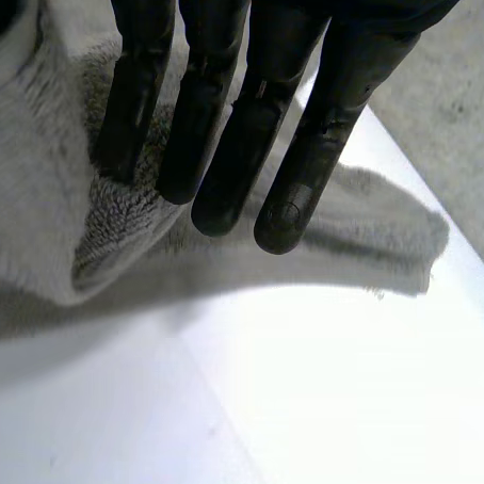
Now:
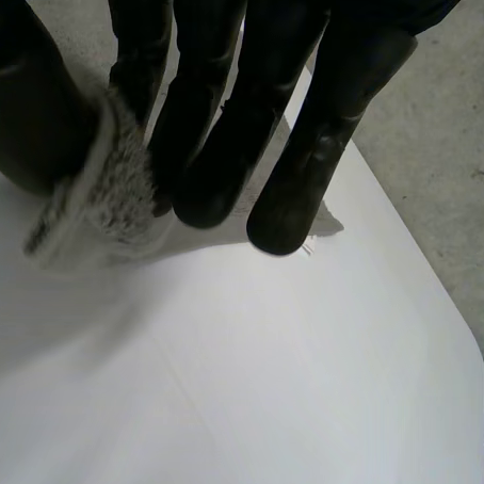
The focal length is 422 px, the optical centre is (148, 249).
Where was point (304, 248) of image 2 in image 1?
[411, 332]
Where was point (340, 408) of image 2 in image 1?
out of view
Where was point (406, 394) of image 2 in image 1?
out of view
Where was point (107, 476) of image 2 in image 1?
out of view
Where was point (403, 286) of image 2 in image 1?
out of view
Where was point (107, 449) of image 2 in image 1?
out of view
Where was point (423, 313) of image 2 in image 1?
out of view
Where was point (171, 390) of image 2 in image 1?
out of view
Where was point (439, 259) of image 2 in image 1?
out of view
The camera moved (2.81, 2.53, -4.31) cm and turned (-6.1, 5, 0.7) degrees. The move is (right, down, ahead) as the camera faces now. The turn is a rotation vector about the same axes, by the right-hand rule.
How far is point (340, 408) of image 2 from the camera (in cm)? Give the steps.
Match in image 1: out of view, so can't triangulate
Estimated depth ≈ 29.8 cm
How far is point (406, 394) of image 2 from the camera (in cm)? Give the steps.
Match in image 1: out of view, so can't triangulate
Estimated depth ≈ 38.0 cm
